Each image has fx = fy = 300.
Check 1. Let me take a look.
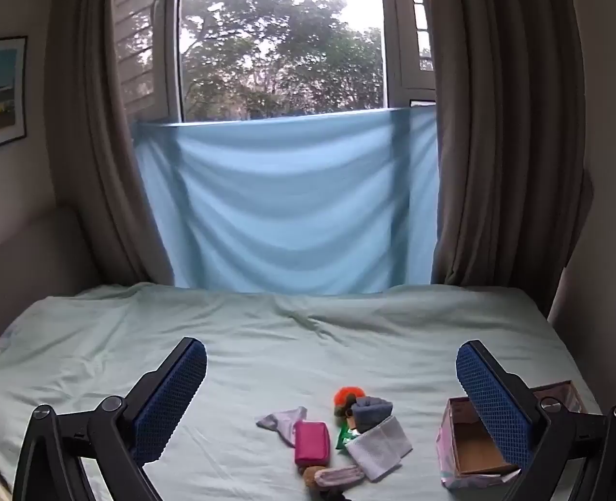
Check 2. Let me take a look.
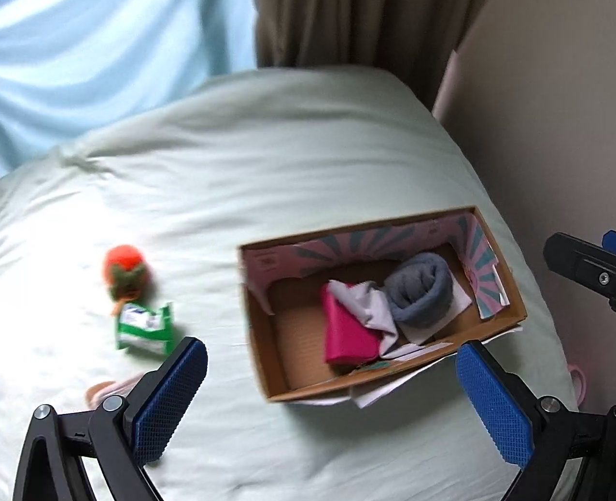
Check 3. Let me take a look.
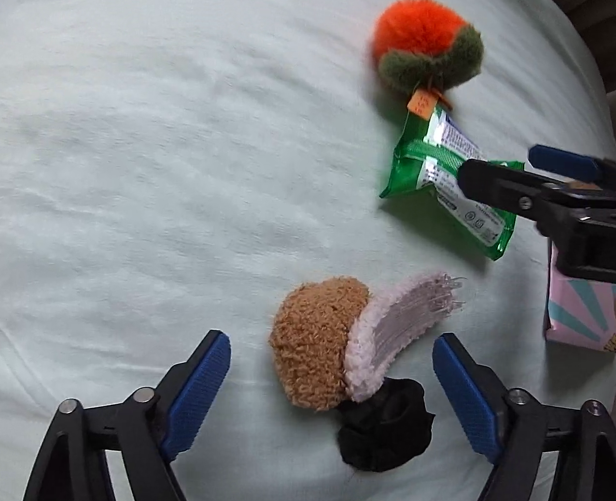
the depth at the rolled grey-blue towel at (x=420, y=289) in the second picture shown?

Roughly 33.7 cm from the viewpoint.

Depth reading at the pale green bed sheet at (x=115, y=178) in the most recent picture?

12.5 cm or so.

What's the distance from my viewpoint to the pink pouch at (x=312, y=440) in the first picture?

I'd estimate 51.2 cm.

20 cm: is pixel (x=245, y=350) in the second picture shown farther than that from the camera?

Yes.

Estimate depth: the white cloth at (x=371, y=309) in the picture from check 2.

Somewhere near 34.9 cm.

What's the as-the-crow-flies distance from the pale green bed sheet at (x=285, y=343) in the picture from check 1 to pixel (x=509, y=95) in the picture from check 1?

The distance is about 104.0 cm.

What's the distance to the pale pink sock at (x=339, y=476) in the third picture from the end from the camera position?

It's 44.5 cm away.

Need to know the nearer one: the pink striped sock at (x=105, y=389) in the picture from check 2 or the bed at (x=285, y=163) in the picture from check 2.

The pink striped sock is nearer.

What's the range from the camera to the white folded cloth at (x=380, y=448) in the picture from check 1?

Depth: 48.4 cm.

